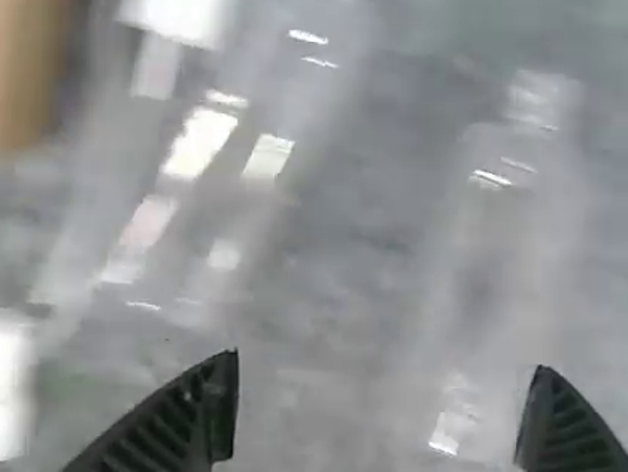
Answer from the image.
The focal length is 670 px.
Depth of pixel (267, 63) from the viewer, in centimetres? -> 20.2 cm.
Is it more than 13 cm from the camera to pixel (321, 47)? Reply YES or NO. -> YES.
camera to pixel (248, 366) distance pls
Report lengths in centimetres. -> 21.6 cm.
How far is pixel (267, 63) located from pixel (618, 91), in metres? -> 0.111 m.
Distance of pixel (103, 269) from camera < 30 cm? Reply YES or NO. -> YES.
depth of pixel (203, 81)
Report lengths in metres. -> 0.200 m.
